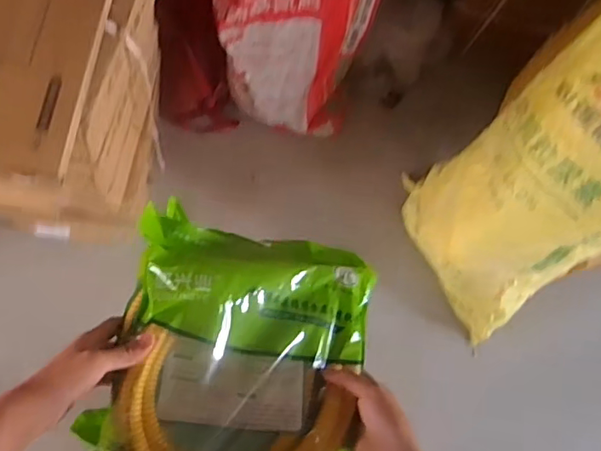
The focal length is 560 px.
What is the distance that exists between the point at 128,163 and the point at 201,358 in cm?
82.6

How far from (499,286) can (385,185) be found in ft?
1.666

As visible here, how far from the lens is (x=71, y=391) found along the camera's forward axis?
1.395 ft

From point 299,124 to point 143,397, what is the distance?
1.293m

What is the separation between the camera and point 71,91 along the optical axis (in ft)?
2.742

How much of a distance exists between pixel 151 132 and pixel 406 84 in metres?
0.841

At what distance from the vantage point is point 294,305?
54.2 centimetres

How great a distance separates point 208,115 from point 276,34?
38.5 centimetres

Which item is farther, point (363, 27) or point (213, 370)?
point (363, 27)

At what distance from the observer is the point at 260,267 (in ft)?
1.778

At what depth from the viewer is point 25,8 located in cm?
86.3

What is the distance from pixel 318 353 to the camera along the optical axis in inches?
21.00

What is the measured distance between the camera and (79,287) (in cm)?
141.0

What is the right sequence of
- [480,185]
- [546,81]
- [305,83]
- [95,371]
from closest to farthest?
[95,371], [546,81], [480,185], [305,83]

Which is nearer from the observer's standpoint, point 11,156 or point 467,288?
point 11,156

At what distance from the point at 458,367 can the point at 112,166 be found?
1164 millimetres

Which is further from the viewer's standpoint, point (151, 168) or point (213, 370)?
point (151, 168)

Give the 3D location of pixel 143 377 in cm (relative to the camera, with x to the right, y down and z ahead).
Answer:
(-13.5, 13.1, 46.4)

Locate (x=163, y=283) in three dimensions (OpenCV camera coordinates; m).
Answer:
(-0.122, 0.052, 0.488)

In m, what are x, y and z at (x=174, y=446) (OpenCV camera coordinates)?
(-0.107, 0.189, 0.458)

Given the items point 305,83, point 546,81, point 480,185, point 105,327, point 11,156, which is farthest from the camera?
point 305,83

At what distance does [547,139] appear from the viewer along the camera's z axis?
49.47 inches

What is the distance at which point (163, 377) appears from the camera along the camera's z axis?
0.496 m
